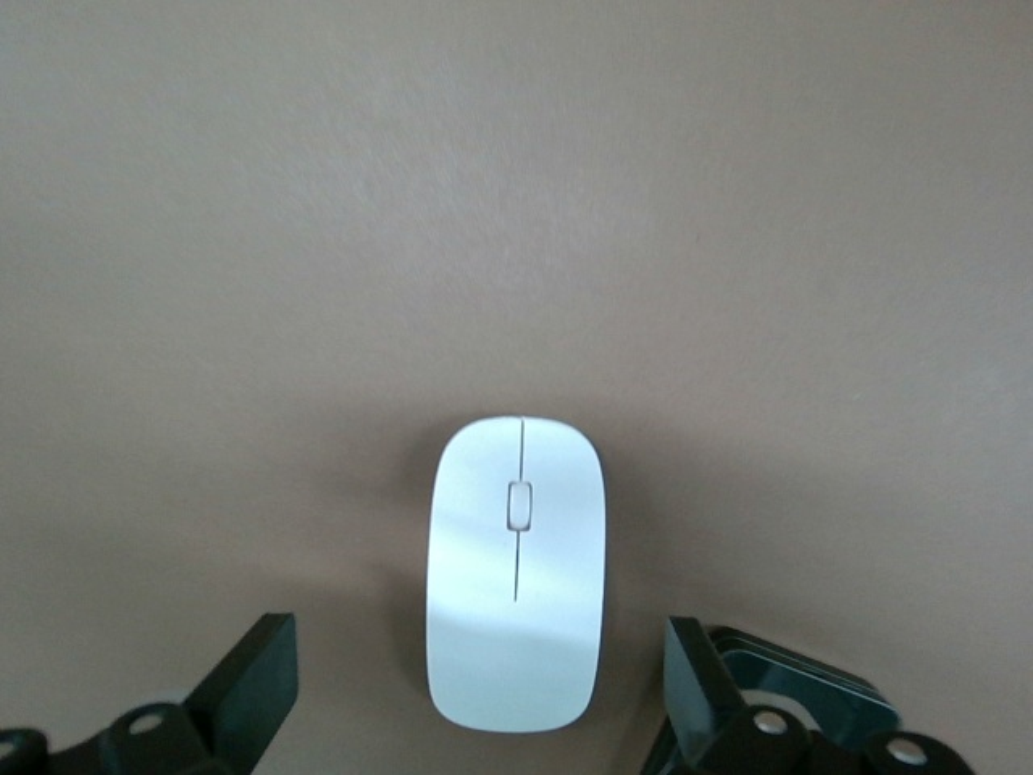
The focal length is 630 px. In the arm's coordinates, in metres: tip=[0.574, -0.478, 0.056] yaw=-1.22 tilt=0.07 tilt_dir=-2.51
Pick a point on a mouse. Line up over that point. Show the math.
Mouse: pixel (518, 504)
Where the gripper would land: (487, 565)
Error right in the image ≈ 0.010 m
Error up in the image ≈ 0.020 m
Image right, in the arm's axes = (cos(yaw), sin(yaw)) = (cos(-1.22), sin(-1.22)) = (0.344, -0.939)
Image up, in the arm's axes = (-sin(yaw), cos(yaw)) = (0.939, 0.344)
Move = error right × image right + error up × image up = 0.010 × (0.344, -0.939) + 0.020 × (0.939, 0.344) = (0.022, -0.003) m
Goal = tip + move = (0.574, -0.478) + (0.022, -0.003) = (0.596, -0.481) m
Length of the move = √(0.022² + (-0.003)²) = 0.022 m
Lined up already (within 0.02 m)? 0.022 ≥ 0.02, so no
